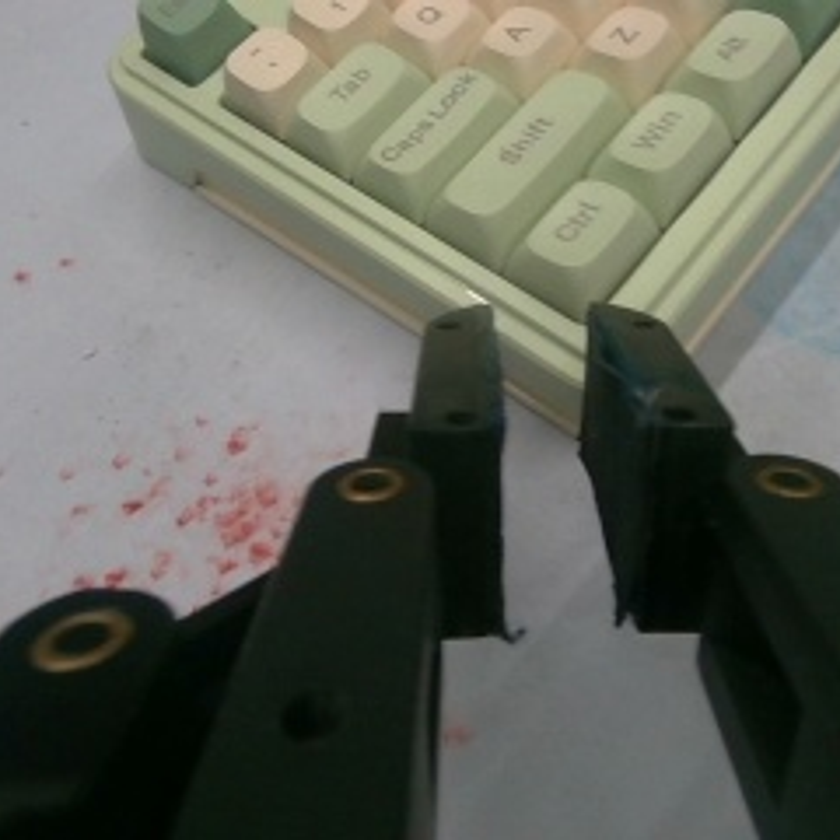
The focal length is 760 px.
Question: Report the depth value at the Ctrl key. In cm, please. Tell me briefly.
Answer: The Ctrl key appears at a camera distance of 12.5 cm.

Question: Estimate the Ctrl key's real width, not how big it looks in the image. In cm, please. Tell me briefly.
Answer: A grasp on the Ctrl key requires a jaw opening of about 2.2 cm.

